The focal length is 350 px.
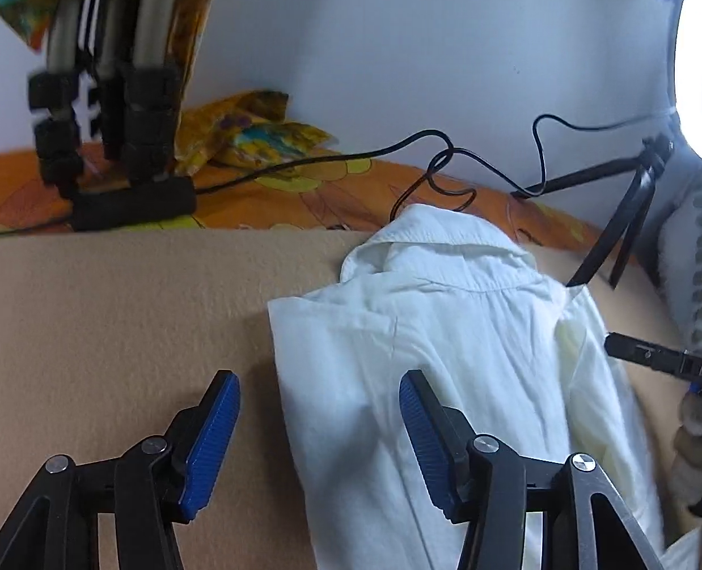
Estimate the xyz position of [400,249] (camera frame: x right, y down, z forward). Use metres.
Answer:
(0.025, -0.018, 0.176)

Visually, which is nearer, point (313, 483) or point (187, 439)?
point (187, 439)

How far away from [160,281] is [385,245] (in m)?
0.11

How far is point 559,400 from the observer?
16.2 cm

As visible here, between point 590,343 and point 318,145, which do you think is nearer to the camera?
point 590,343

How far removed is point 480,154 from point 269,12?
0.703ft

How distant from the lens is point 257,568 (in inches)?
3.13

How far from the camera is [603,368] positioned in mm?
165

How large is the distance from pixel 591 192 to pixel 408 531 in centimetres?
47.0

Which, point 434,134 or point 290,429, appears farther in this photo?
point 434,134

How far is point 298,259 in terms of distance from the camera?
164 mm

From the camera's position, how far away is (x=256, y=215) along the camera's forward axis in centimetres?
17.7

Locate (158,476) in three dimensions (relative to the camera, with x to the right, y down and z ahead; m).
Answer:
(-0.043, 0.044, 0.063)

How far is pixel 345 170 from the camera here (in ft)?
0.77

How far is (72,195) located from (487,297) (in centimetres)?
22.8

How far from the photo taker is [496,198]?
0.31 m

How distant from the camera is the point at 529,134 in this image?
280mm

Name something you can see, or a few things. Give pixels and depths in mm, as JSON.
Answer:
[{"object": "white shirt", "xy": [451, 364], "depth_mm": 148}, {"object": "bed", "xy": [71, 336], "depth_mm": 100}]
